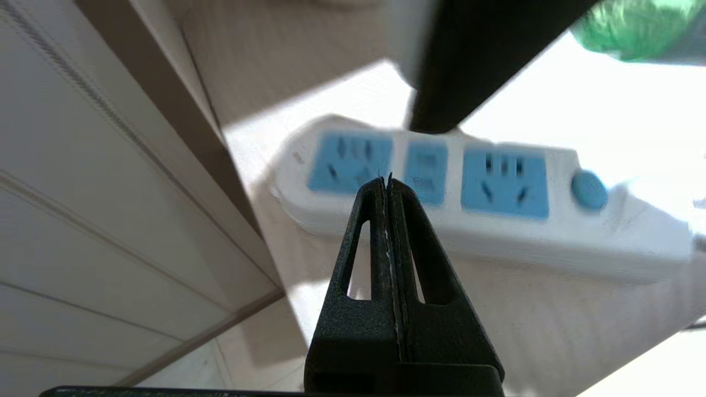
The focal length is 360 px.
Estimate the distance between the camera and the point at (603, 128). Report lengths in inches. Return JSON.
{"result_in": 7.7}
Estimate the distance between the camera and the point at (648, 144). Report lengths in inches. Return JSON.
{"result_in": 7.3}
Estimate the distance between the camera and the point at (241, 127). Report lengths in inches. Return JSON.
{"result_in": 9.0}
Estimate the distance between the camera and the point at (130, 184). Report lengths in inches. Return JSON.
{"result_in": 16.3}
Estimate the distance between the camera and the point at (253, 37). Report lengths in inches. Return JSON.
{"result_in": 10.7}
Estimate the distance between the camera and the point at (613, 107). Report lengths in inches. Return JSON.
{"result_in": 8.0}
